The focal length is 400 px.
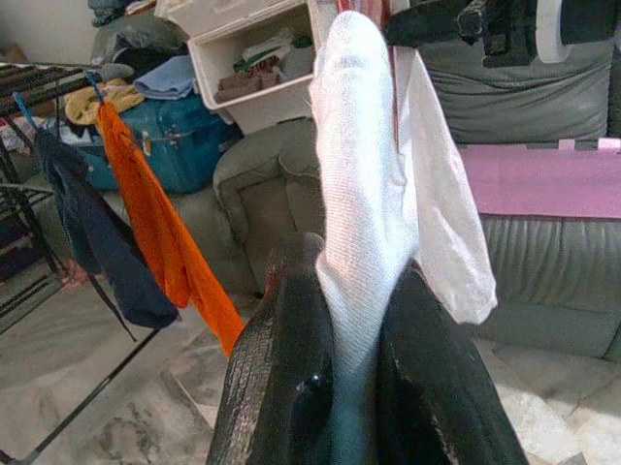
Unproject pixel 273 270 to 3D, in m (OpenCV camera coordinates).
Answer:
(-0.008, 0.007, 0.074)

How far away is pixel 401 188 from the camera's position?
8.6cm

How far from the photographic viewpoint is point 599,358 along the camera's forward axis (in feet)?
2.962

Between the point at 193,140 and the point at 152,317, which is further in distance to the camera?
the point at 193,140

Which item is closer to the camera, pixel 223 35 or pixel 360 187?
pixel 360 187

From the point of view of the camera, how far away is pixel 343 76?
0.085m

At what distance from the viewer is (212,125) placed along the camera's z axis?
1.078m

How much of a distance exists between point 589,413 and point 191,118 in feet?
3.805

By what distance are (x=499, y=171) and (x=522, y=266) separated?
10.58 inches

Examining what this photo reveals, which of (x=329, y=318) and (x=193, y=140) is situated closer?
(x=329, y=318)

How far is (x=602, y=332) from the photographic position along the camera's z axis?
82.2 cm

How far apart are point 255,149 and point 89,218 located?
44.1 centimetres

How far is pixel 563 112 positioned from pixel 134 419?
4.531ft

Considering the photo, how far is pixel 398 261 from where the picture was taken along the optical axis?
0.225 feet

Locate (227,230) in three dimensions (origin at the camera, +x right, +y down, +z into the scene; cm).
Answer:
(-23.2, -0.7, 105.8)

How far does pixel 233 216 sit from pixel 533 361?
82.9 cm

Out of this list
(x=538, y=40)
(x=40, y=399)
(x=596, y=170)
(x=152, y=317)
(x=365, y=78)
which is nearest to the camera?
(x=365, y=78)

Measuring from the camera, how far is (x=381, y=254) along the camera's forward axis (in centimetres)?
6.5

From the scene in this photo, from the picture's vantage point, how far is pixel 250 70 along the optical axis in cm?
106.6

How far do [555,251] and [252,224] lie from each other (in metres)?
0.698

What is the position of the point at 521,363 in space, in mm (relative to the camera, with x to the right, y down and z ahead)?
(505, 318, 940)

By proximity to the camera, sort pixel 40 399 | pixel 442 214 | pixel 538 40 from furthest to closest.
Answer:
pixel 40 399 → pixel 442 214 → pixel 538 40

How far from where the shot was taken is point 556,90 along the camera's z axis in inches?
39.95
